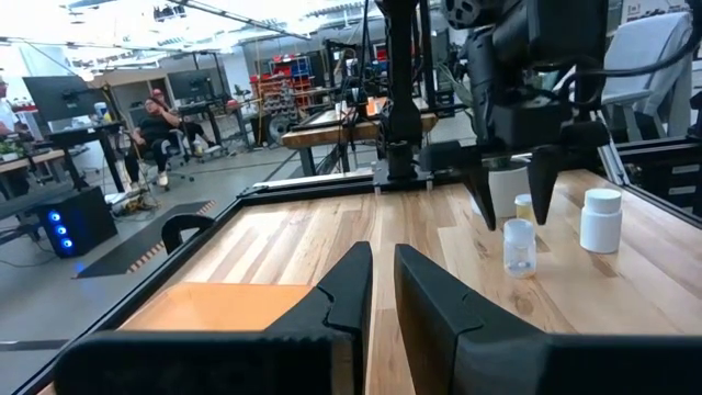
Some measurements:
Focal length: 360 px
<question>Scanning sideways across the image, starting from which edge, left or right, would the white cap at (603,199) turn up later?
A. right
B. left</question>
<answer>B</answer>
<question>If the robot grabbed at the view's centre and missed the small whitish pill bottle at (520,234), on which side of the small whitish pill bottle at (520,234) did that attempt land, right or left?
A. left
B. right</question>
<answer>A</answer>
<question>If I widen the canvas only on the side where the white cap at (603,199) lies relative to the gripper, do I extend the right or left edge?
A. right
B. left</question>
<answer>A</answer>
<question>Which side of the small whitish pill bottle at (520,234) is its near side to the gripper, left or right, as the camera sees it?
A. left
B. right</question>
<answer>A</answer>
